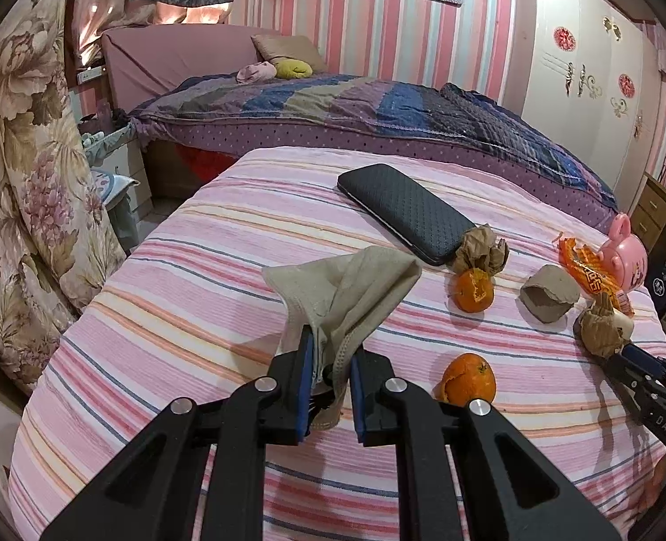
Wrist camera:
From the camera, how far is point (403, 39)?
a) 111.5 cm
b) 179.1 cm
b
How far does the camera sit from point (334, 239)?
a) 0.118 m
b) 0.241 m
b
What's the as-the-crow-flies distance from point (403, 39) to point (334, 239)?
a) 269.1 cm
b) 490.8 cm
a
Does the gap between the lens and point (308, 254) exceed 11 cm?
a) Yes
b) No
a
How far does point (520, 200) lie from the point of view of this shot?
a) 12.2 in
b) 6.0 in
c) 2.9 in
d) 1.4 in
a
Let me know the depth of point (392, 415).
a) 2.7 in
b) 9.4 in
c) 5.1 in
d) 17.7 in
a
